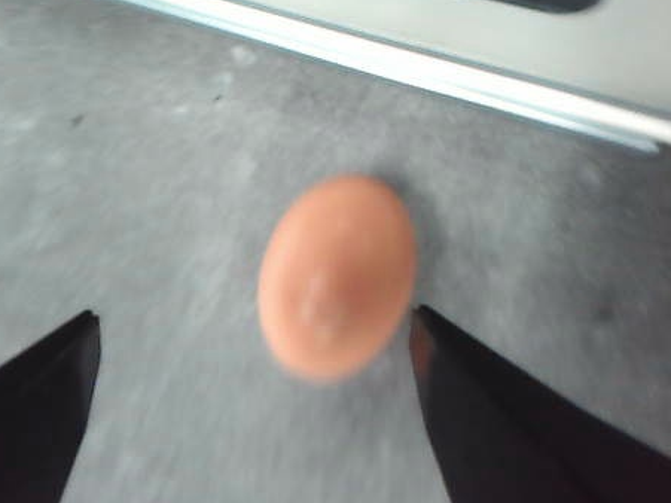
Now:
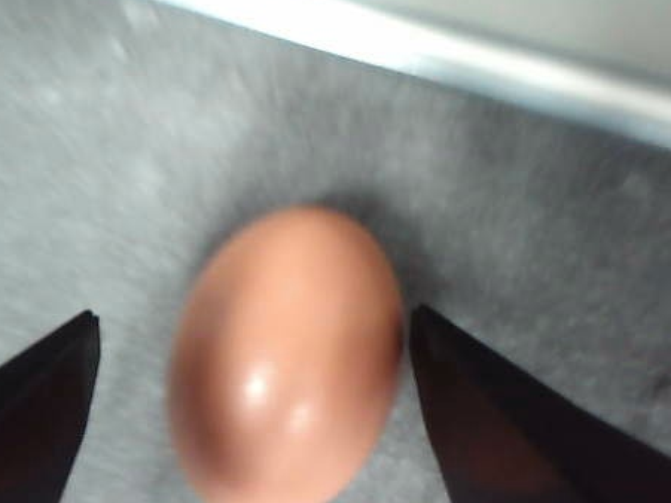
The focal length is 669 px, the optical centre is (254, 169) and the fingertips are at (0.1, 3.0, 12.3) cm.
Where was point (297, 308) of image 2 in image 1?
[343, 238]
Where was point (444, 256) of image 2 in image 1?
[451, 222]
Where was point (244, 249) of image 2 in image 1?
[306, 210]
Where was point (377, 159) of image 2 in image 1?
[405, 155]
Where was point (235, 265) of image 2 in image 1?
[299, 221]
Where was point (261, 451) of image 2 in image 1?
[317, 327]
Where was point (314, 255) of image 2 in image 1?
[356, 205]
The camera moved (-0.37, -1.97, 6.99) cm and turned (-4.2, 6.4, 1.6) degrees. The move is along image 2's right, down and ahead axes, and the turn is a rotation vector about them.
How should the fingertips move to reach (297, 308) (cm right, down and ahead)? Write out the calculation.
In image 1: (343, 238)
Lens distortion: small
With the camera's turn undone = (343, 238) rotated by (4.2, -6.4, -1.6) degrees = (269, 187)
Parallax in y = 187 − 308 = -121 px
Pixels from centre = 187 − 169 = 18 px
Depth = (focal length × move down − pixels from centre × move ahead) ÷ parallax = (669 × (-1.97) − 18 × 6.99) ÷ (-121) = (-1317.93 − 125.82) ÷ (-121) = -1443.75 ÷ (-121) = 11.9 cm
Right of the camera = (x − centre x) × depth ÷ focal length = (297 − 254) × 11.9 ÷ 669 = 0.8 cm
Down from the camera = (y − centre y) × depth ÷ focal length = (308 − 169) × 11.9 ÷ 669 = 2.5 cm
Offset = (right, down, depth) − fingertips = (0.8, 2.5, 11.9) − (0.1, 3.0, 12.3) = (0.7, -0.5, -0.4) cm
Is that point where the fingertips would close? yes
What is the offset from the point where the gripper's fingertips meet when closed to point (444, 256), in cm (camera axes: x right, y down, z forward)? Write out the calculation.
In image 1: (451, 222)
Lens distortion: small
With the camera's turn undone = (451, 222) rotated by (4.2, -6.4, -1.6) degrees = (372, 168)
Parallax in y = 168 − 256 = -88 px
Pixels from centre = 168 − 169 = -1 px
Depth = (focal length × move down − pixels from centre × move ahead) ÷ parallax = (669 × (-1.97) − (-1) × 6.99) ÷ (-88) = (-1317.93 − (-6.99)) ÷ (-88) = -1310.94 ÷ (-88) = 14.9 cm
Right of the camera = (x − centre x) × depth ÷ focal length = (444 − 254) × 14.9 ÷ 669 = 4.2 cm
Down from the camera = (y − centre y) × depth ÷ focal length = (256 − 169) × 14.9 ÷ 669 = 1.9 cm
Offset = (right, down, depth) − fingertips = (4.2, 1.9, 14.9) − (0.1, 3.0, 12.3) = (4.1, -1.1, 2.6) cm
Is that point where the fingertips would close? no
